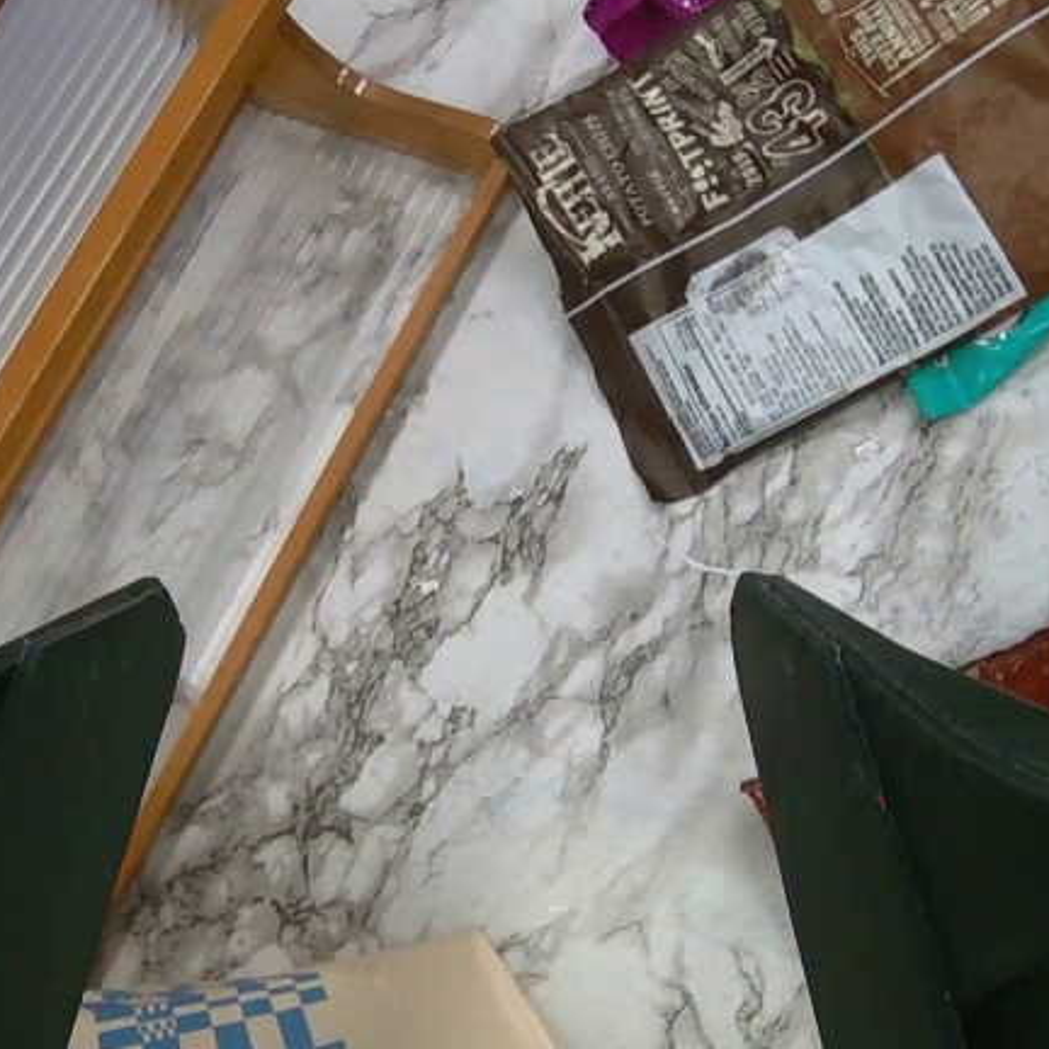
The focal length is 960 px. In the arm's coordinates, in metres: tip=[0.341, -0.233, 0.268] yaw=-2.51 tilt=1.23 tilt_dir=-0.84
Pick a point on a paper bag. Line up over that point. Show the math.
Paper bag: at (297, 1006)
Spot straight below the gripper: (645, 731)
Gap right in the picture ≈ -0.093 m
Gap up in the picture ≈ -0.085 m
Picture right, in the arm's axes = (cos(yaw), sin(yaw)) = (cos(-2.51), sin(-2.51)) = (-0.807, -0.590)
Picture up, in the arm's axes = (-sin(yaw), cos(yaw)) = (0.590, -0.807)
Move = gap right × picture right + gap up × picture up = -0.093 × (-0.807, -0.590) + (-0.085) × (0.590, -0.807) = (0.025, 0.123) m
Goal = tip + move = (0.341, -0.233) + (0.025, 0.123) = (0.366, -0.110) m
Distance to move = √(0.025² + 0.123²) = 0.126 m
Lined up already (within 0.02 m)? 0.126 ≥ 0.02, so no
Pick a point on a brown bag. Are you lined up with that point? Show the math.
Brown bag: at (855, 200)
Spot straight below the gripper: (645, 731)
Gap right in the picture ≈ 0.099 m
Gap up in the picture ≈ 0.193 m
Picture right, in the arm's axes = (cos(yaw), sin(yaw)) = (cos(-2.51), sin(-2.51)) = (-0.807, -0.590)
Picture up, in the arm's axes = (-sin(yaw), cos(yaw)) = (0.590, -0.807)
Move = gap right × picture right + gap up × picture up = 0.099 × (-0.807, -0.590) + 0.193 × (0.590, -0.807) = (0.034, -0.214) m
Goal = tip + move = (0.341, -0.233) + (0.034, -0.214) = (0.375, -0.447) m
Distance to move = √(0.034² + (-0.214)²) = 0.217 m
Lined up (within 0.02 m)? 0.217 ≥ 0.02, so no
